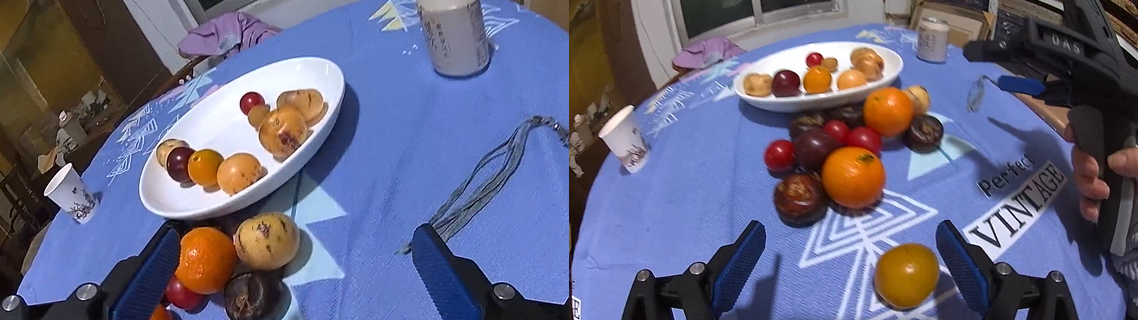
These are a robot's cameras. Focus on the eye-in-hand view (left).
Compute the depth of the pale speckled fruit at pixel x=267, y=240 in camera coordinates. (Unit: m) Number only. 0.179
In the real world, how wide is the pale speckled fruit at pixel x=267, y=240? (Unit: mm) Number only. 42
